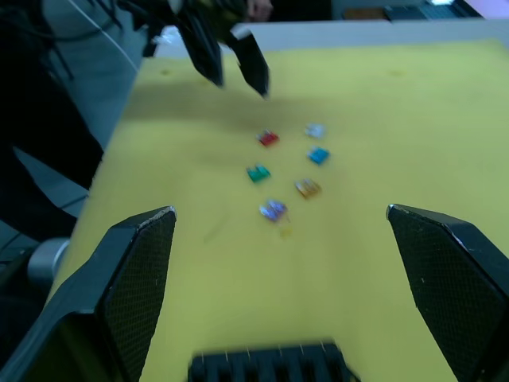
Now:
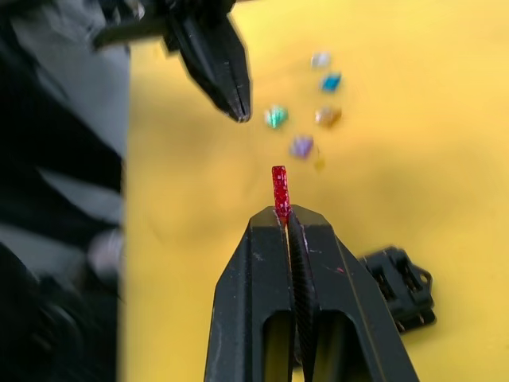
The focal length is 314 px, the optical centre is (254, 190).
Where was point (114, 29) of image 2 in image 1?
moved
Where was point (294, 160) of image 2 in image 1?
[264, 219]
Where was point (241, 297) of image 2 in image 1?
on the gripper
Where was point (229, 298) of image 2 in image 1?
on the gripper
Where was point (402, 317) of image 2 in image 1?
out of view
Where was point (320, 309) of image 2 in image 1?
on the gripper
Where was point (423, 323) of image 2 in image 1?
out of view
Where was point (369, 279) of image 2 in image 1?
on the gripper
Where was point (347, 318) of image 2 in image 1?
on the gripper
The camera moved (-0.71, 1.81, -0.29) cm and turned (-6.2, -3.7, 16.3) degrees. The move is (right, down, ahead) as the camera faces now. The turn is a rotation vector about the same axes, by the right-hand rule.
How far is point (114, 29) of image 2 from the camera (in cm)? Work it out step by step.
In image 1: it moved, so can't triangulate
Depth by eye ≈ 18.2 cm
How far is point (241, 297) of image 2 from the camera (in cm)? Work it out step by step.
In image 1: it moves with the camera, so can't triangulate
Depth by eye ≈ 6.3 cm
